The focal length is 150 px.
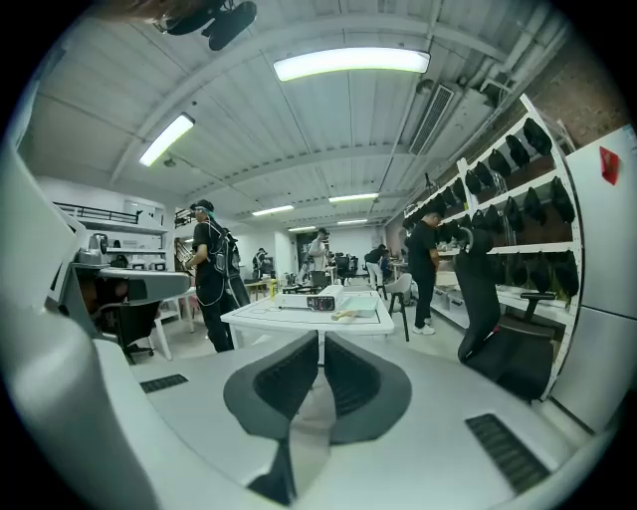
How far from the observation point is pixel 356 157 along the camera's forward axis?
7.435 ft

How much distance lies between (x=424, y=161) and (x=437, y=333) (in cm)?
328.0

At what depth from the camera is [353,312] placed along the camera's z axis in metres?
0.621

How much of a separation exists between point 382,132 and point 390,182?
1.971 meters

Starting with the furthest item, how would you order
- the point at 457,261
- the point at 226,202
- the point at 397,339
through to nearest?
the point at 226,202 > the point at 397,339 > the point at 457,261

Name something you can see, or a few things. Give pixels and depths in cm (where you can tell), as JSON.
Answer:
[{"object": "table", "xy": [300, 322], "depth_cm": 61.4}, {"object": "pan", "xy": [363, 304]}]

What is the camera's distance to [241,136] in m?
1.746

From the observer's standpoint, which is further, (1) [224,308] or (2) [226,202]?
(2) [226,202]

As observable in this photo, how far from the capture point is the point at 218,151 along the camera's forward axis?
192.5 cm

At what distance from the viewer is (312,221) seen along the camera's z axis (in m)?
4.989

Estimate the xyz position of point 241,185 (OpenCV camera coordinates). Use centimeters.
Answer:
(-187.9, -168.7, 311.7)

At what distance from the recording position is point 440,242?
191.4 cm

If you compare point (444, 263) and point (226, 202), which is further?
point (226, 202)

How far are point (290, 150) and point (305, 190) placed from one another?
1609 mm

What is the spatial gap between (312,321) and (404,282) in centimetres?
153.9

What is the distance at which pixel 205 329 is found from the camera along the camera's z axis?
2.119 meters

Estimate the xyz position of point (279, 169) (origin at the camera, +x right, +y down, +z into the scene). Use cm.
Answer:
(-77.0, -161.7, 250.3)

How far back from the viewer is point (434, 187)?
83.88 inches
